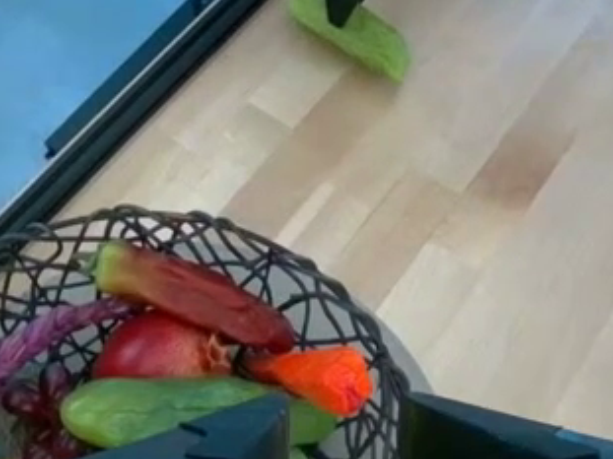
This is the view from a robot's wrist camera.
Query: Give an estimate of the distance between the red pepper at (190, 290) and the orange carrot at (318, 379).
Result: 94mm
Query: Find the true width of the red pepper at (190, 290).
Result: 34mm
Query: The red pepper at (190, 290) — real length?
Result: 119mm
